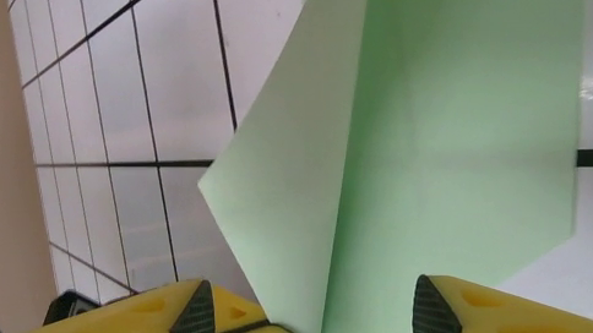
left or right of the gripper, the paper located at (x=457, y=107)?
right
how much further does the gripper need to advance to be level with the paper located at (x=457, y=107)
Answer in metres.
around 0.052 m
